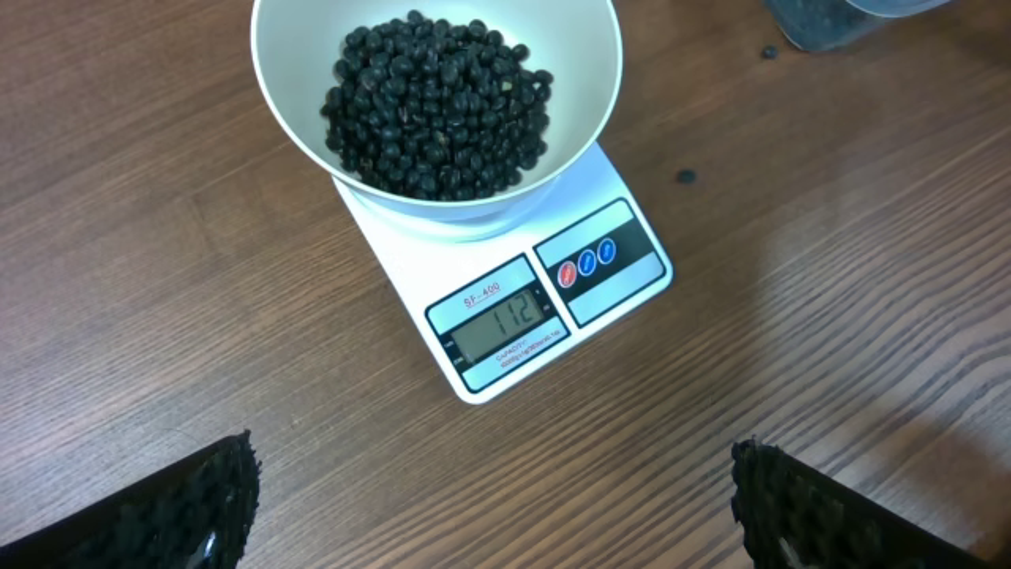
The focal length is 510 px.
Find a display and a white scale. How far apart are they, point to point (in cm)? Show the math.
Display: pixel (496, 326), depth ≈ 29.1 cm
White scale: pixel (514, 283), depth ≈ 29.6 cm
Offset across the image ≈ 2.6 cm
Depth offset = 29.6 - 29.1 = 0.5 cm
Straight-line distance = √(offset across the image² + depth offset²) = √(2.6² + 0.5²) = 2.6 cm
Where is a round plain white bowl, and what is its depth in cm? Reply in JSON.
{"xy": [571, 32], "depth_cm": 27.5}
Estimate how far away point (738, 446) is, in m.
0.315
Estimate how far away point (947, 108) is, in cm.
39.1
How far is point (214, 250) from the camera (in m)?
0.299
